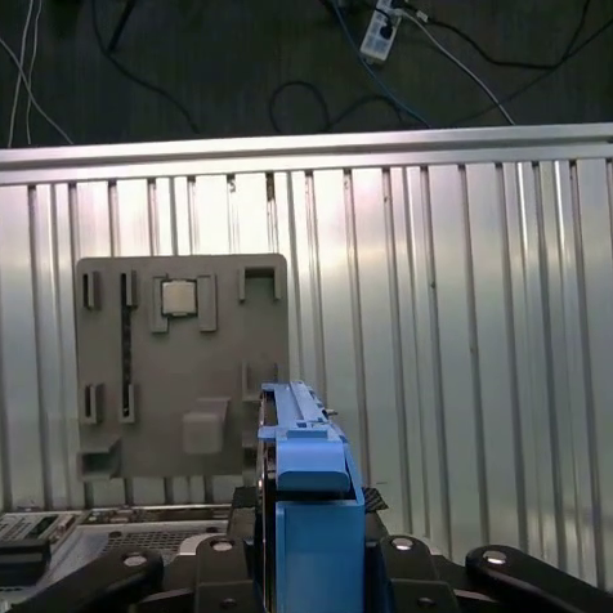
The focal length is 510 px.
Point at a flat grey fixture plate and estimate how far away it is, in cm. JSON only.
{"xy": [183, 362], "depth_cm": 50.3}
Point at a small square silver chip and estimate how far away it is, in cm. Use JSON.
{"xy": [179, 296], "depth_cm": 49.7}
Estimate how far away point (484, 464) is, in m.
0.524
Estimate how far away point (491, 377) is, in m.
0.526
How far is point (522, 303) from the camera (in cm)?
52.9
